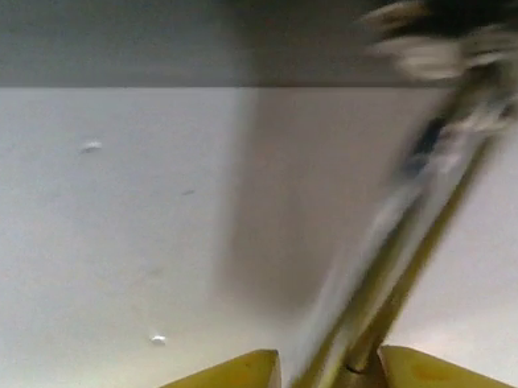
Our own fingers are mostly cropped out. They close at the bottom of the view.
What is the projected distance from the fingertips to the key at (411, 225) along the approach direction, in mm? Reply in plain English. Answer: The gripper's remaining advance to be level with the key at (411, 225) is 25 mm.
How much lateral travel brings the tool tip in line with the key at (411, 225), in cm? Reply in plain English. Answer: To be in line with the key at (411, 225), the fingertips should slide 1.7 cm right.
